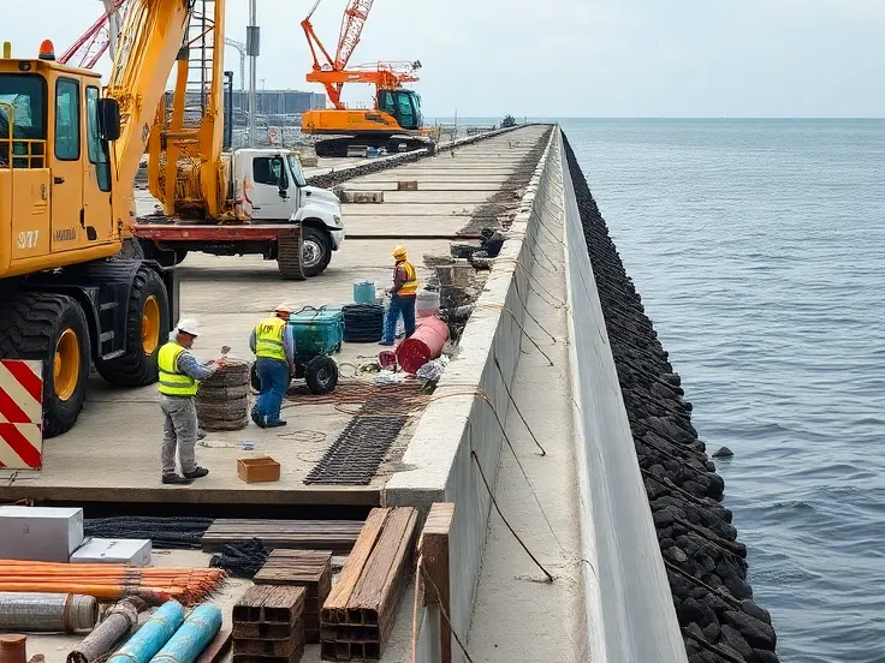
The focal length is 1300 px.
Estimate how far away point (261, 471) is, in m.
10.703
